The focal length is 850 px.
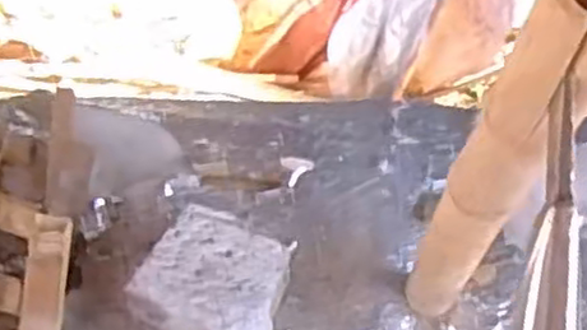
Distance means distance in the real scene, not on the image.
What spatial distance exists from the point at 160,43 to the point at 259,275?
3.531ft

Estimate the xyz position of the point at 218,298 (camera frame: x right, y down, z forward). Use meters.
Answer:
(-0.065, 0.117, 0.739)

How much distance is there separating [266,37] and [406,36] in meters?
0.30

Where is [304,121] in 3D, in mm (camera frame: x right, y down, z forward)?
(12, -49, 959)

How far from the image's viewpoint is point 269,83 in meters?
1.59

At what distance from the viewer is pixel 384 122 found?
96.2 centimetres

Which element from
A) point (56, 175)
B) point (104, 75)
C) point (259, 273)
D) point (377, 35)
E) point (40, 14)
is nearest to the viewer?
point (259, 273)

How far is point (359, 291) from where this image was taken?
0.83 m

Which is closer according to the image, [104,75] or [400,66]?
[400,66]

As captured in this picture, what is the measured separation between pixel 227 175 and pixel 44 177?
195 millimetres

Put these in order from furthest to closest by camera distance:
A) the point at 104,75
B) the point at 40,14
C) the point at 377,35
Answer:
the point at 40,14 > the point at 104,75 > the point at 377,35

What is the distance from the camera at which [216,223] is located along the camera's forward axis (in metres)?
0.78

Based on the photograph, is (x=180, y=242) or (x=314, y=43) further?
(x=314, y=43)

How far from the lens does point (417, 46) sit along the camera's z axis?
149.4 centimetres

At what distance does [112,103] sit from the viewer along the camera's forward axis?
975mm

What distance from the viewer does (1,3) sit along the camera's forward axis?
6.091 feet

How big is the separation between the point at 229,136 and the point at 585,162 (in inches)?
15.02

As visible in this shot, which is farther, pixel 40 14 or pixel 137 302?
pixel 40 14

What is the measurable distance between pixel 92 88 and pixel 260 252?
98.8cm

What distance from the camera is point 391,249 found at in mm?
865

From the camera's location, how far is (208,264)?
757 millimetres

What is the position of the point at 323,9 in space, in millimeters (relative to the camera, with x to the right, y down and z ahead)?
(53, -275, 1515)
